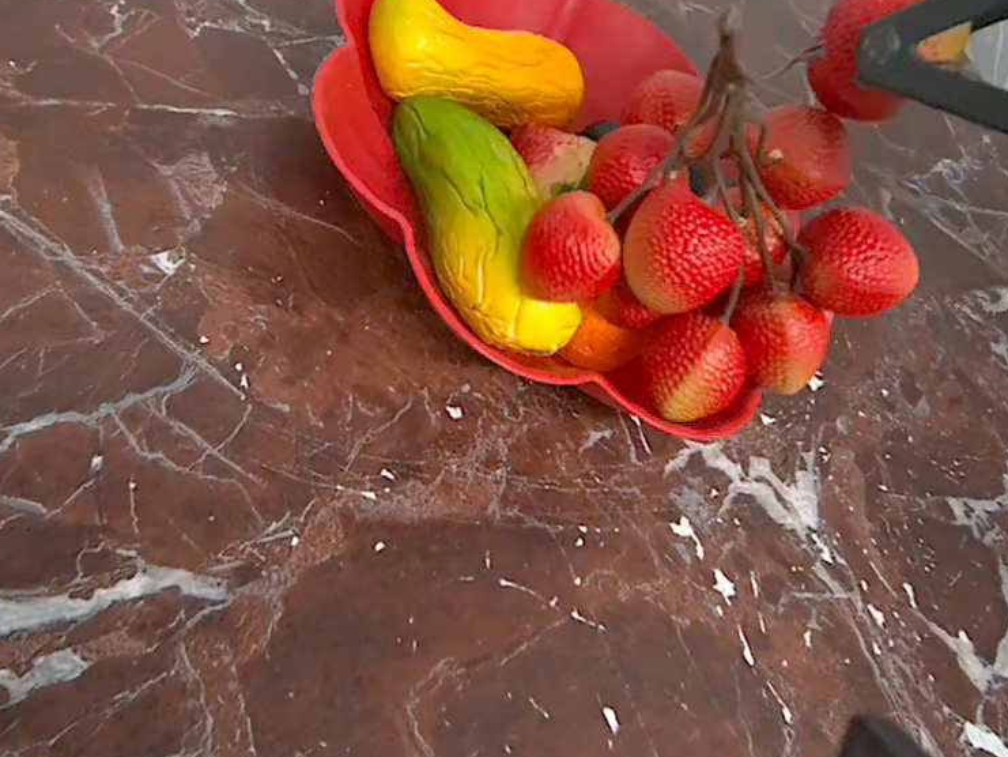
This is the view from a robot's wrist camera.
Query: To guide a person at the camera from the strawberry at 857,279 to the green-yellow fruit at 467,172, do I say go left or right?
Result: Left.
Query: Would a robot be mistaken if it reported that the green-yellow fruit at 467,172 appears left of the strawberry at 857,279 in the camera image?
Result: No.
